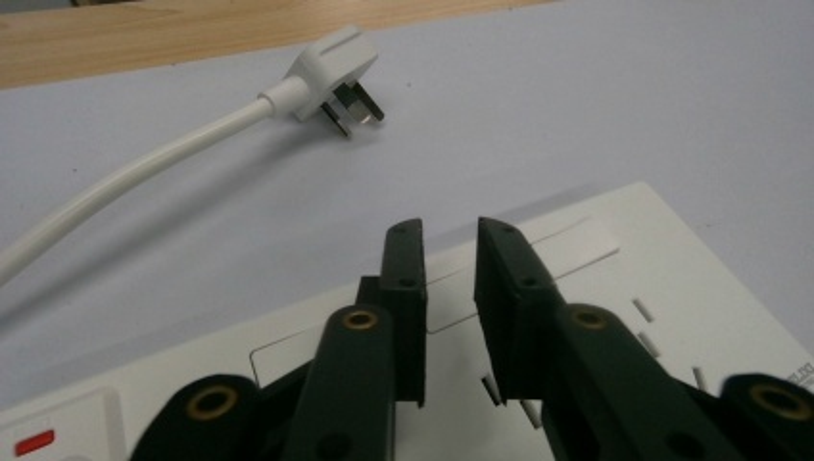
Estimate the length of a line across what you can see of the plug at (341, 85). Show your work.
True span ≈ 4.1 cm
Edges: (303, 119), (376, 54)
Span in pixels = sqrt((376 - 303)^2 + (119 - 54)^2) = 98 px
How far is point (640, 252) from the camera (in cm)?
14.0
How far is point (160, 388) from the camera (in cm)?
9.7
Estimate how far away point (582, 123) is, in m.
0.214
